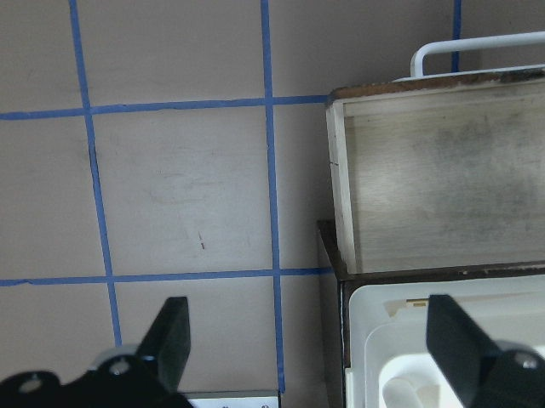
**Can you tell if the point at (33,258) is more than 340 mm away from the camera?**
Yes

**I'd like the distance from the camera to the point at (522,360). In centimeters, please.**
9.6

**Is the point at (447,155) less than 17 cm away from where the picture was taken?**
No

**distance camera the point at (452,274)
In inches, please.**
13.2

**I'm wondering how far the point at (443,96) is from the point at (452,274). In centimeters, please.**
17.3

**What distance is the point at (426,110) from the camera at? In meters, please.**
0.403

